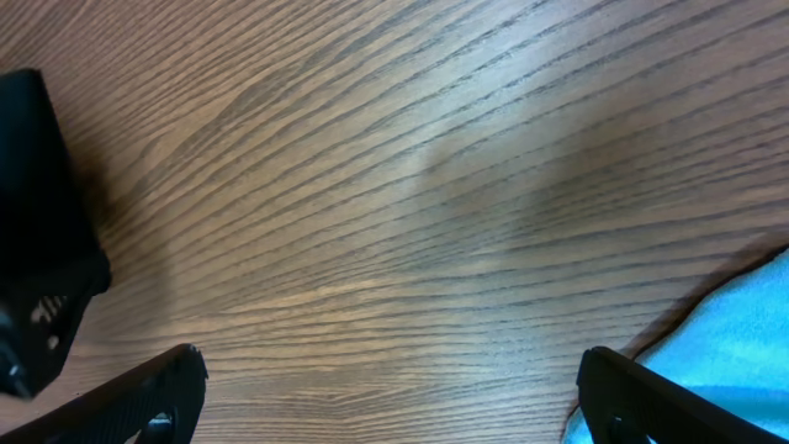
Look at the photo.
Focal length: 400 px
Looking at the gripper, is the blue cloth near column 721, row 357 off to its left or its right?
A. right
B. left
A
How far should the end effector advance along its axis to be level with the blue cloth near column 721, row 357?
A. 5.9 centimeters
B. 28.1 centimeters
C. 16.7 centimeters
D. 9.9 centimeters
A
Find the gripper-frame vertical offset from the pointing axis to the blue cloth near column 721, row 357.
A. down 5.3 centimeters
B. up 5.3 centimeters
A
